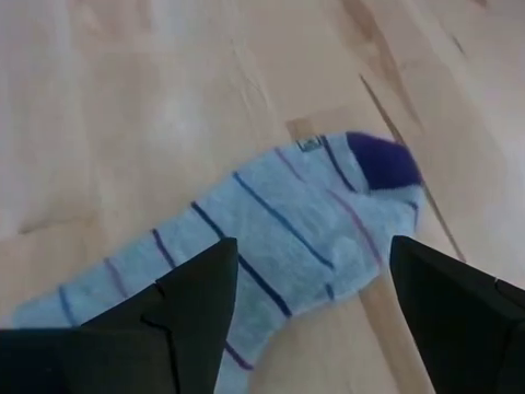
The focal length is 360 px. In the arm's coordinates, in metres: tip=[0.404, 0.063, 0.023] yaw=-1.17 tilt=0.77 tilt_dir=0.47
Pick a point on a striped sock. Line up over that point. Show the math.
Striped sock: at (270, 246)
Spot straight below the gripper: (321, 275)
Error right in the picture ≈ -0.019 m
Error up in the picture ≈ 0.011 m
Picture right, in the arm's axes = (cos(yaw), sin(yaw)) = (cos(-1.17), sin(-1.17)) = (0.390, -0.921)
Picture up, in the arm's axes = (-sin(yaw), cos(yaw)) = (0.921, 0.390)
Move = error right * picture right + error up * picture up = -0.019 * (0.390, -0.921) + 0.011 * (0.921, 0.390) = (0.003, 0.022) m
New position = tip + move = (0.404, 0.063) + (0.003, 0.022) = (0.407, 0.085) m
Length of the move = sqrt(0.003^2 + 0.022^2) = 0.022 m
Lined up to begin with (within 0.02 m)? 0.022 >= 0.02, so no
